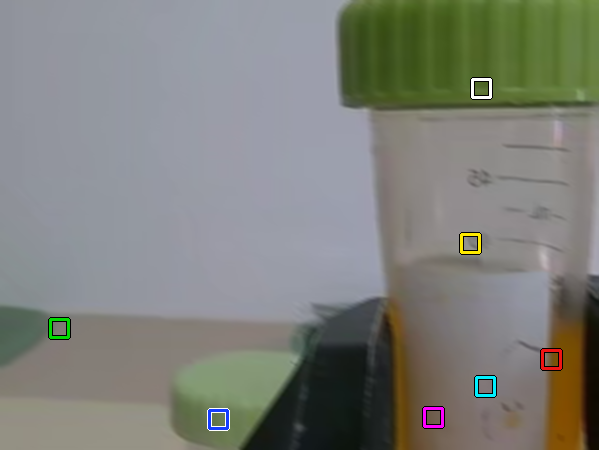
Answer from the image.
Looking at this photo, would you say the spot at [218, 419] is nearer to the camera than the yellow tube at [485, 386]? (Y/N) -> N.
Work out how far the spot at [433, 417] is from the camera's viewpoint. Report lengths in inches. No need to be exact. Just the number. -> 3
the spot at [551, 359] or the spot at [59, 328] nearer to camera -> spot at [551, 359]
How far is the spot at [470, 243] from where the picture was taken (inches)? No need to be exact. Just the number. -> 3
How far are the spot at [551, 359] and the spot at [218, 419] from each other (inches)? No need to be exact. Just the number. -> 4
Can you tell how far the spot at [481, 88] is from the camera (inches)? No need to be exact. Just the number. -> 3
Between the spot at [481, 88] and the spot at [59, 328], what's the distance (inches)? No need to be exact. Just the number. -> 24
